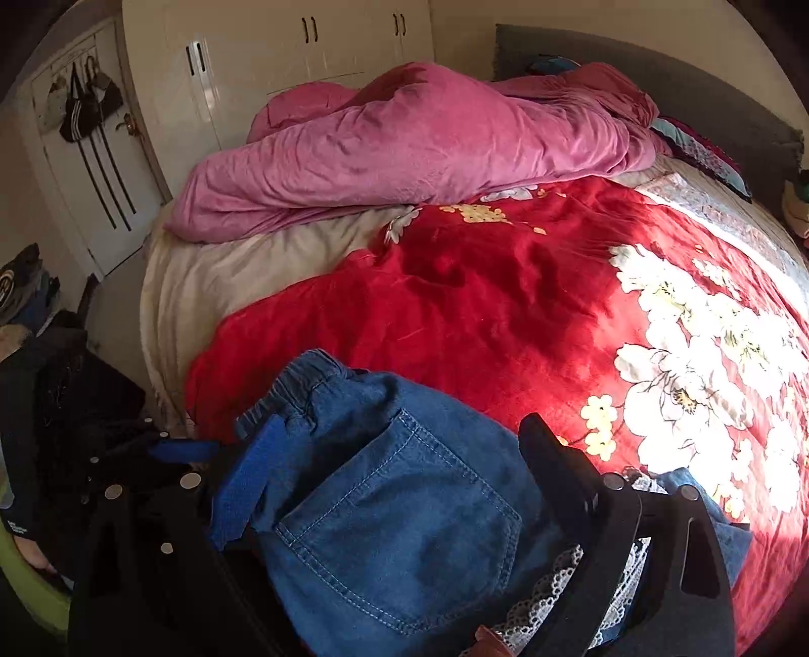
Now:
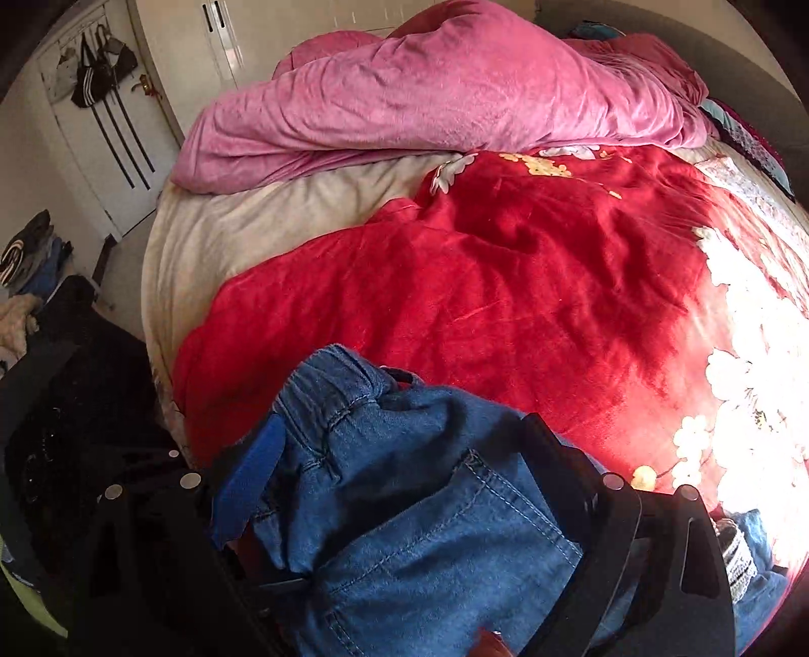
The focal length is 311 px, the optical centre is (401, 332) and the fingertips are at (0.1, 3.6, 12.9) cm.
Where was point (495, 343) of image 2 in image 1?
[430, 352]
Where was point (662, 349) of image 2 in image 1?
[568, 348]
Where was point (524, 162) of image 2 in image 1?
[460, 212]
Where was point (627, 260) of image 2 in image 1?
[539, 283]
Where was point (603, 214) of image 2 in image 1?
[520, 248]
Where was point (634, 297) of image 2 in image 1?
[544, 311]
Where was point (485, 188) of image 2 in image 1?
[426, 237]
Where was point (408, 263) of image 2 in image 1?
[365, 299]
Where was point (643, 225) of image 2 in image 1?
[556, 253]
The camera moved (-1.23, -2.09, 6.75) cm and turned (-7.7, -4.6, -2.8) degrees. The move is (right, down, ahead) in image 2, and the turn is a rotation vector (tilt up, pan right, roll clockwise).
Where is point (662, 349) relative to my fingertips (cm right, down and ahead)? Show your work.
Same point in image 1: (568, 348)
Lens distortion: too large to triangulate
Depth: about 14.1 cm
Right of the camera: about 16.1 cm
Down from the camera: about 1.0 cm
From the fingertips = (right, down, depth) - fingertips = (16.1, 1.0, 14.1) - (0.1, 3.6, 12.9) = (16.0, -2.6, 1.2) cm
Would closing now pinch that exact spot? no
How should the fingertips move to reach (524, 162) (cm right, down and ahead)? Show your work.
Same point in image 1: (460, 212)
Lens distortion: too large to triangulate
Depth: about 24.3 cm
Right of the camera: about 11.5 cm
Down from the camera: about -15.9 cm
From the fingertips = (right, down, depth) - fingertips = (11.5, -15.9, 24.3) - (0.1, 3.6, 12.9) = (11.4, -19.5, 11.4) cm
Would closing now pinch that exact spot? no
